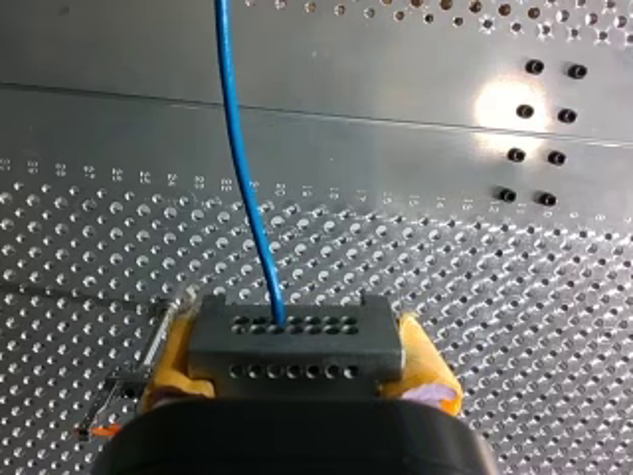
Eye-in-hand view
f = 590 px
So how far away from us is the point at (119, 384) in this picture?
around 0.342m
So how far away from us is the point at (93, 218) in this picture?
around 0.437m
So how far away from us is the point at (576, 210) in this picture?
around 0.457m
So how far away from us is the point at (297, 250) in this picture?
around 0.456m
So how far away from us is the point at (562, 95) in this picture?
around 0.432m
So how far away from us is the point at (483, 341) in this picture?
around 0.484m
